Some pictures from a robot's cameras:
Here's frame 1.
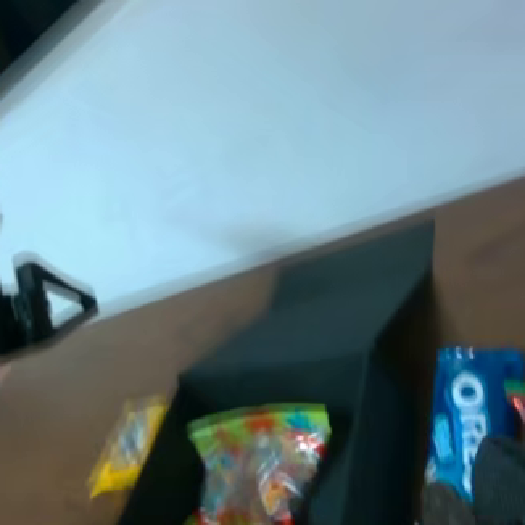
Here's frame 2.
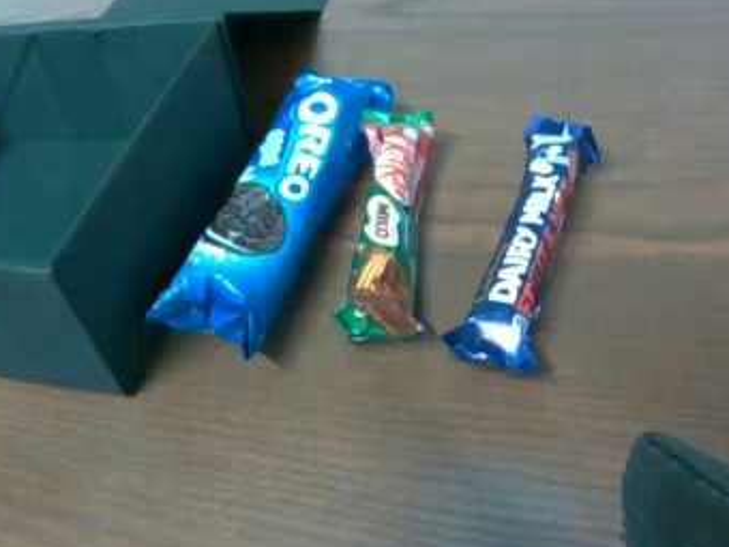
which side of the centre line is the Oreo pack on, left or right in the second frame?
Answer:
left
